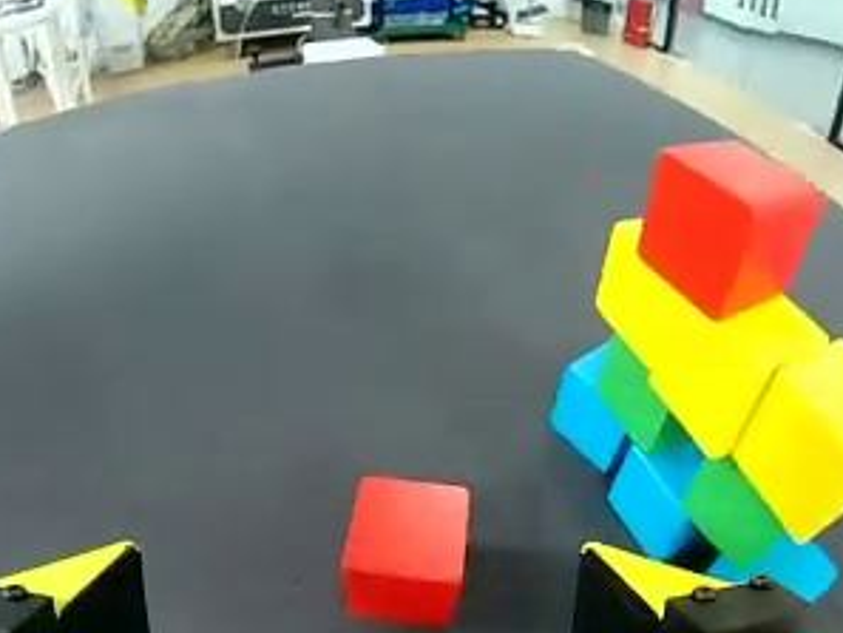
Before I do anything, I need to know how wide the red cube at (410,526) is. Give it in millimeters. That'd be about 29 mm.
Compute the norm of the vector from the red cube at (410,526) to the yellow cube at (827,432). Give it in millimeters. About 103 mm, straight-line.
Estimate the distance between the camera and the green cube at (725,506). Give it in millimeters. The depth is 133 mm.
Depth estimate for the yellow cube at (827,432), please. Give it in millimeters. The yellow cube at (827,432) sits about 96 mm away.
